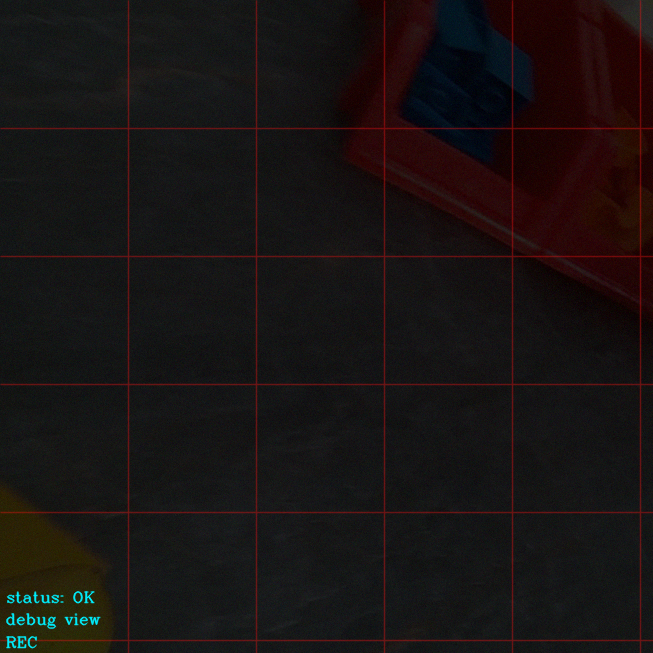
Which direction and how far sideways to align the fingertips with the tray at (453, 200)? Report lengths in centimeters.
right 1.9
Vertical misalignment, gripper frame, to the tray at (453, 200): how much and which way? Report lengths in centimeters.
up 0.7
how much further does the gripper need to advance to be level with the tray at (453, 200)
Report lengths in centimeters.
25.1
